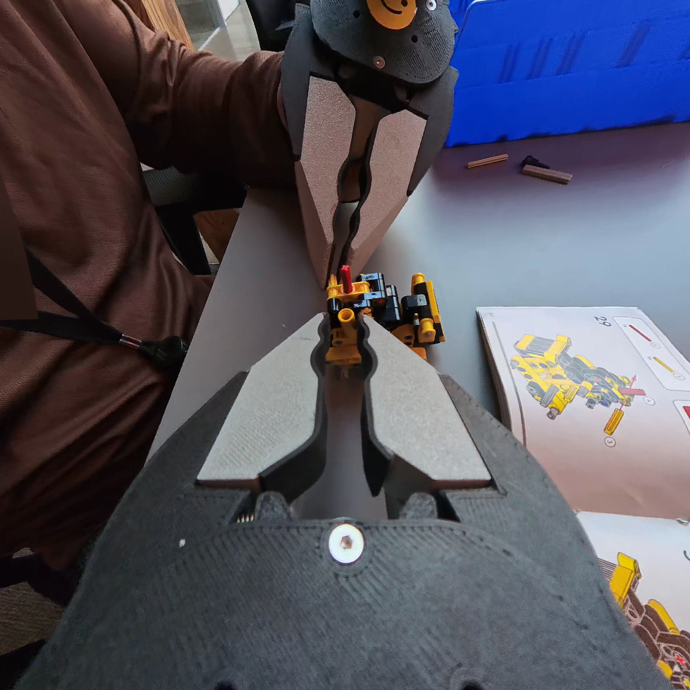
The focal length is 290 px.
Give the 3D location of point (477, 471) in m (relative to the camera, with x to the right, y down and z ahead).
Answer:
(0.030, 0.029, 0.066)

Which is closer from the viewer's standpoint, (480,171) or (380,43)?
(380,43)

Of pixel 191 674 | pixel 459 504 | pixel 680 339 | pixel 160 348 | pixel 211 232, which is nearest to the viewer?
pixel 191 674

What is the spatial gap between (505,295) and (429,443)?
0.561 feet

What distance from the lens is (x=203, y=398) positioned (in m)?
0.189

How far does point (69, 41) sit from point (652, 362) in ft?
1.480

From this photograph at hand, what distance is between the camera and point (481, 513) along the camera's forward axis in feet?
0.191

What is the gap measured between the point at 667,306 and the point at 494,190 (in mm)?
154

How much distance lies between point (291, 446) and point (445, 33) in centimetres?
21.2

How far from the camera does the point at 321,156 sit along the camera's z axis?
145mm

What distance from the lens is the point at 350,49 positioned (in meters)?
0.140

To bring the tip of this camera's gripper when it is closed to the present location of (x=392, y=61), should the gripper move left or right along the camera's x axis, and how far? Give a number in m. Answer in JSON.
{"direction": "right", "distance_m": 0.024}

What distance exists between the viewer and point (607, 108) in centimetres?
26.6

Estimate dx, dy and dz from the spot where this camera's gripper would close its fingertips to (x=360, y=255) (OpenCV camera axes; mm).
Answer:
(9, -34, 2)

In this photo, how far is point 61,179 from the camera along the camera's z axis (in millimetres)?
217

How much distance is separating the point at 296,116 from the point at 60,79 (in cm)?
21.4

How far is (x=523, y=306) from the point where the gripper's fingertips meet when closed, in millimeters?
131

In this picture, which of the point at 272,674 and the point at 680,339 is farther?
the point at 680,339

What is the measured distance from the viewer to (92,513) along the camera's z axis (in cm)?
27.1

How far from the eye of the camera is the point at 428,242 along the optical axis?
23.7cm

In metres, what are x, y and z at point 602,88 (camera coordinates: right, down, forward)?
(0.224, -0.223, 0.252)

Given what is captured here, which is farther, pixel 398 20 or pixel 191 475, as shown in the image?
pixel 398 20

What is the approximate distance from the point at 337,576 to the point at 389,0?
0.751 ft

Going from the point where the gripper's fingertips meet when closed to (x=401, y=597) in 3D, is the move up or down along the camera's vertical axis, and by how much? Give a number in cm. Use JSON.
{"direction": "down", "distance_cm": 5.2}

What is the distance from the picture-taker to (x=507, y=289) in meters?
0.206

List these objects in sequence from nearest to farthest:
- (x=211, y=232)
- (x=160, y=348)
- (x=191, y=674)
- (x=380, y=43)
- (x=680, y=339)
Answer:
1. (x=191, y=674)
2. (x=380, y=43)
3. (x=680, y=339)
4. (x=160, y=348)
5. (x=211, y=232)

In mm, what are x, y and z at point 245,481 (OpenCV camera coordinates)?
(-22, 30, 63)
